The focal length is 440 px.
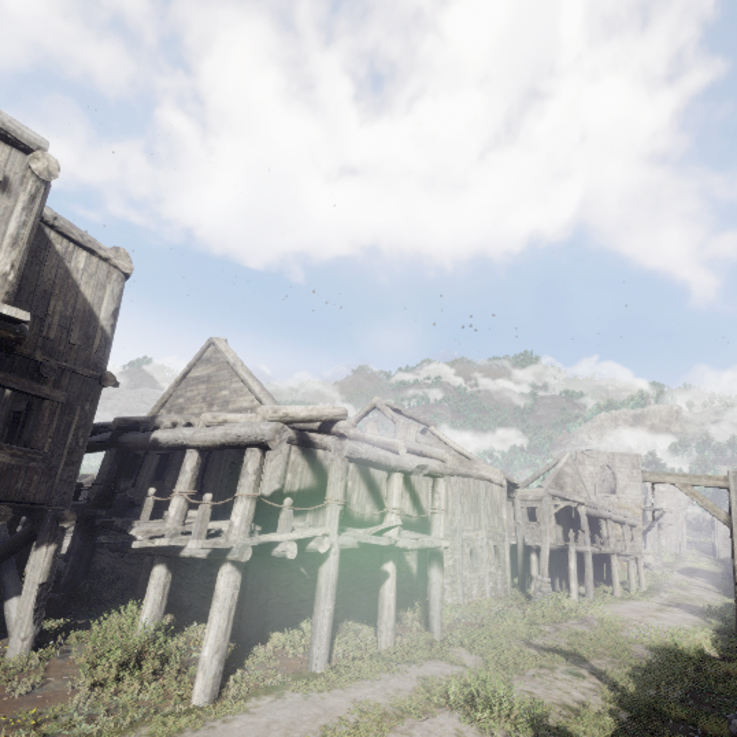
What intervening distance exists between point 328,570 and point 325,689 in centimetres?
224

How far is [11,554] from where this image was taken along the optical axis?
9.50m

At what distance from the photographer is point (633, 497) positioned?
40964mm

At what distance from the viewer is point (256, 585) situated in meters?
10.5

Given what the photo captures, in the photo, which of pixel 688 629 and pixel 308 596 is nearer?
pixel 308 596

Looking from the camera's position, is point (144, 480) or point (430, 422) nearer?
point (144, 480)

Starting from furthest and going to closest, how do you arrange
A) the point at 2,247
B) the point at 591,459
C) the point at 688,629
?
the point at 591,459 > the point at 688,629 > the point at 2,247

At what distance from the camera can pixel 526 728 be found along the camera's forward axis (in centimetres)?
703

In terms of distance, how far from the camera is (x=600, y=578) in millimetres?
30943

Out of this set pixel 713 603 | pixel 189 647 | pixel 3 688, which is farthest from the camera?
pixel 713 603

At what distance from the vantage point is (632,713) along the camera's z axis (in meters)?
8.40

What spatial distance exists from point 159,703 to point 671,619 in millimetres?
22027

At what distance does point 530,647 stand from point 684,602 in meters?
22.9

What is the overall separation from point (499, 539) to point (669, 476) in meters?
15.0

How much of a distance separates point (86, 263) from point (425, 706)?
1109 centimetres

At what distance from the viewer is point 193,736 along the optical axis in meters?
5.92

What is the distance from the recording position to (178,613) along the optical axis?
37.7 ft

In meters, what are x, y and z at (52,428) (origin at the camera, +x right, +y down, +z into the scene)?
(-6.21, 1.22, 8.96)

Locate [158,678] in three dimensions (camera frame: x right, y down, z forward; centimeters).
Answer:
(-383, 571, 802)

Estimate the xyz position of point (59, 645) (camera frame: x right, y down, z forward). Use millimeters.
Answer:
(-6230, 5654, 9003)

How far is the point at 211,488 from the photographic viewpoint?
1332cm

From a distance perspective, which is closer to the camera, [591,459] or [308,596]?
[308,596]

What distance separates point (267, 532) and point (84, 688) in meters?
4.28
